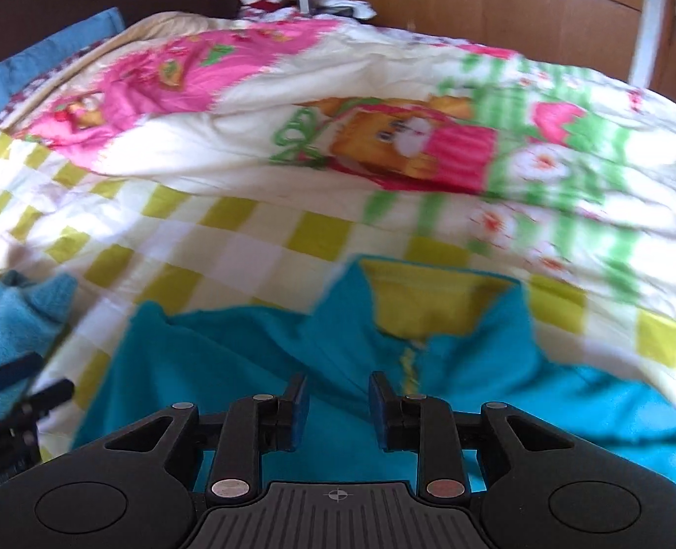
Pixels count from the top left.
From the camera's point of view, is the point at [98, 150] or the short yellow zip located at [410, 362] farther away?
the point at [98, 150]
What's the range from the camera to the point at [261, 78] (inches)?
approximately 25.5 in
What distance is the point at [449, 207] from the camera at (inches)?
approximately 13.1 in
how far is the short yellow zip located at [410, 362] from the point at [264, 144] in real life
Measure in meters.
approximately 0.334 m
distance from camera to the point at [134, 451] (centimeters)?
approximately 6.3 cm
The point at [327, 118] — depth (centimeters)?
approximately 43.4 cm
